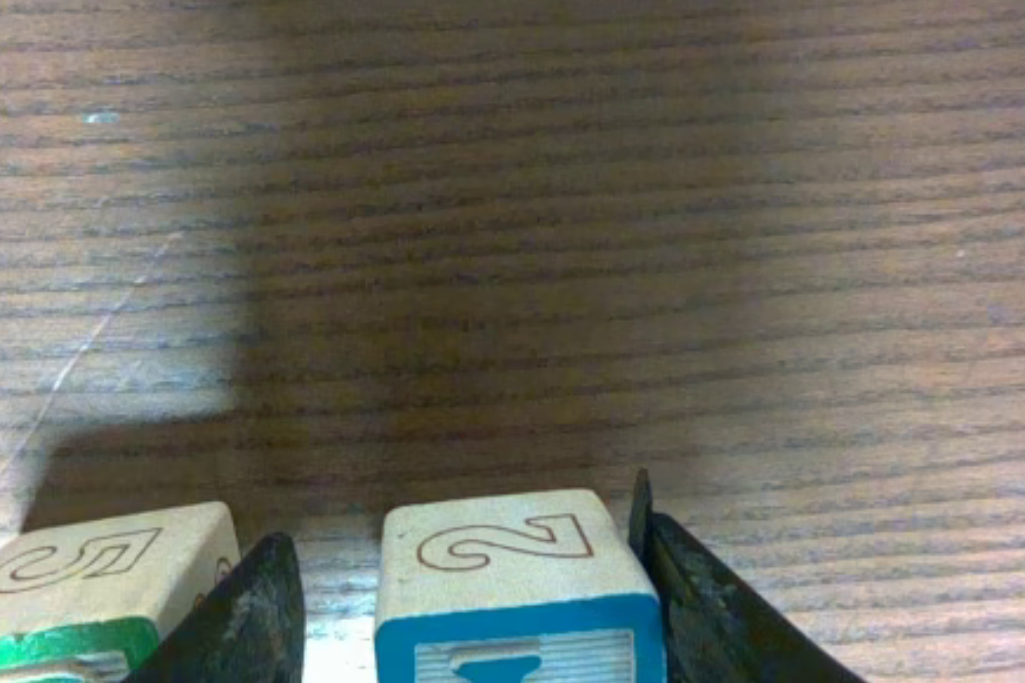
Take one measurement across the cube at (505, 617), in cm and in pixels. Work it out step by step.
Real span ≈ 2.8 cm
Edges: (378, 617), (658, 617)
Span in pixels = 658 - 378 = 280 px
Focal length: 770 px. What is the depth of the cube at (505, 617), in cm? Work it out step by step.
Depth = focal length × real span / span in pixels = 770 × 2.8 / 280 = 7.7 cm
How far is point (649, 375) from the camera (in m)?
0.104
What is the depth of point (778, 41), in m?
0.099
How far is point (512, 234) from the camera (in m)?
0.101
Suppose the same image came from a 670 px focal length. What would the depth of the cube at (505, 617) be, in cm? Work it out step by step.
Depth = focal length × real span / span in pixels = 670 × 2.8 / 280 = 6.7 cm
